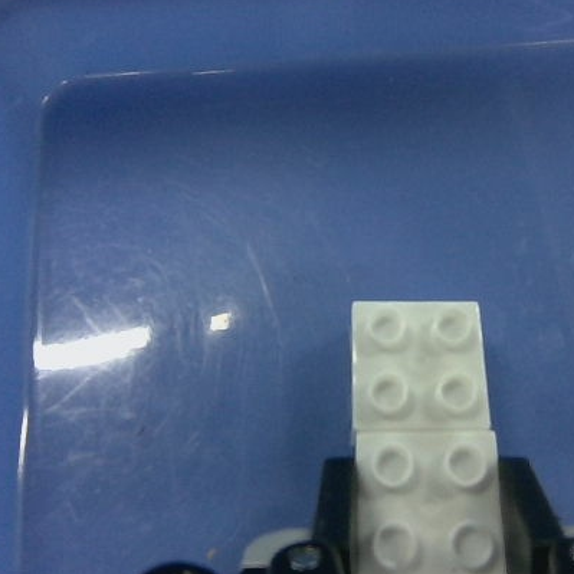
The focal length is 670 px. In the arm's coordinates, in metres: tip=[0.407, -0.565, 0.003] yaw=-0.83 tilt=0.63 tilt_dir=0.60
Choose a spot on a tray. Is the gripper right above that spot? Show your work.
Tray: at (187, 150)
Spot straight below the gripper: (426, 499)
Offset right in the picture: about -0.069 m
Offset up in the picture: about 0.102 m
Picture right, in the arm's axes = (cos(yaw), sin(yaw)) = (cos(-0.83), sin(-0.83)) = (0.675, -0.738)
Picture up, in the arm's axes = (-sin(yaw), cos(yaw)) = (0.738, 0.675)
Move = offset right * picture right + offset up * picture up = -0.069 * (0.675, -0.738) + 0.102 * (0.738, 0.675) = (0.029, 0.120) m
New position = tip + move = (0.407, -0.565) + (0.029, 0.120) = (0.436, -0.445) m
Distance to move = sqrt(0.029^2 + 0.120^2) = 0.123 m
Lined up (within 0.02 m)? 0.123 >= 0.02, so no
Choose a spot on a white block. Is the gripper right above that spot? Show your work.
White block: at (417, 351)
Spot straight below the gripper: (426, 499)
Offset right in the picture: about -0.004 m
Offset up in the picture: about 0.032 m
Picture right, in the arm's axes = (cos(yaw), sin(yaw)) = (cos(-0.83), sin(-0.83)) = (0.675, -0.738)
Picture up, in the arm's axes = (-sin(yaw), cos(yaw)) = (0.738, 0.675)
Move = offset right * picture right + offset up * picture up = -0.004 * (0.675, -0.738) + 0.032 * (0.738, 0.675) = (0.021, 0.025) m
New position = tip + move = (0.407, -0.565) + (0.021, 0.025) = (0.428, -0.540) m
Distance to move = sqrt(0.021^2 + 0.025^2) = 0.033 m
Lined up (within 0.02 m)? 0.033 >= 0.02, so no
